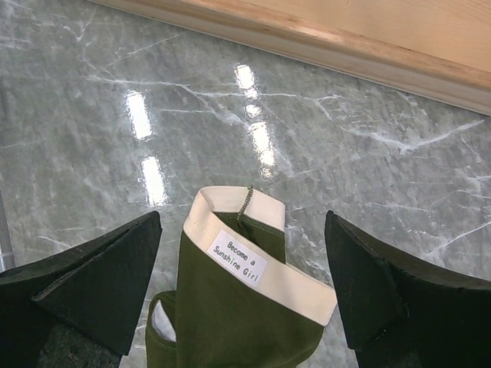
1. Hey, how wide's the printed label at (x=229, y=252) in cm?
Approximately 3.0 centimetres.
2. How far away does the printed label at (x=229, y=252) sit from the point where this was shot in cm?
30.2 centimetres from the camera.
